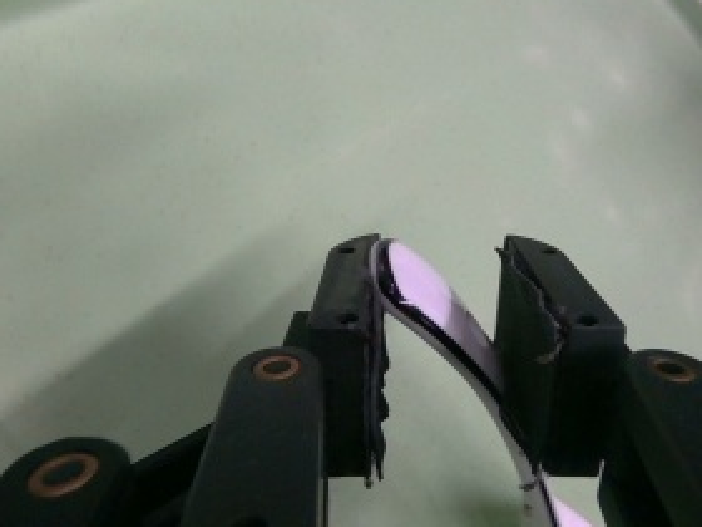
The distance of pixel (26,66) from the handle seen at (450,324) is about 0.115 m.
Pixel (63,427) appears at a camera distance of 0.109 m.
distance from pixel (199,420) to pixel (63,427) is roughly 0.025 m
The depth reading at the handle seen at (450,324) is 0.097 m.
